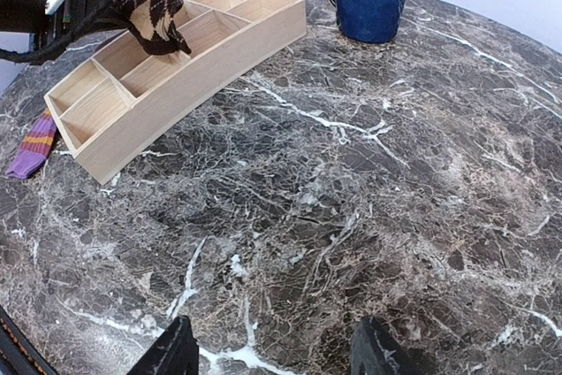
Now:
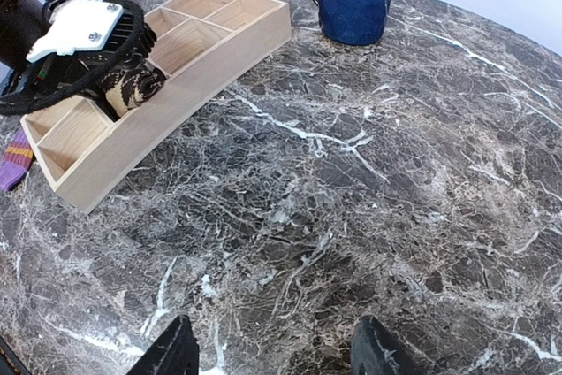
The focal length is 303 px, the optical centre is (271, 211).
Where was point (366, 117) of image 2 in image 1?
[385, 108]
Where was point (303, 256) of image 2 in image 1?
[332, 236]
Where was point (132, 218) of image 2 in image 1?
[159, 202]
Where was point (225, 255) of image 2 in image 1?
[255, 235]
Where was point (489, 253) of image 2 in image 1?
[505, 234]
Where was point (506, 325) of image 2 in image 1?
[524, 302]
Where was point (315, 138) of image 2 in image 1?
[338, 126]
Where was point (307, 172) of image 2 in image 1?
[332, 158]
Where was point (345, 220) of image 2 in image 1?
[371, 202]
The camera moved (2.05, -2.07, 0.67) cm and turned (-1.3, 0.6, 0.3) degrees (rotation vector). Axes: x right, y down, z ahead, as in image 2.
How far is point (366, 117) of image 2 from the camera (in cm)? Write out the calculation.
Match in image 1: (385, 108)
Lens distortion: too large to triangulate
Estimated depth: about 27.4 cm
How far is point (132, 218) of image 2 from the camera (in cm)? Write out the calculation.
Match in image 1: (159, 202)
Lens distortion: too large to triangulate
Estimated depth: about 25.5 cm
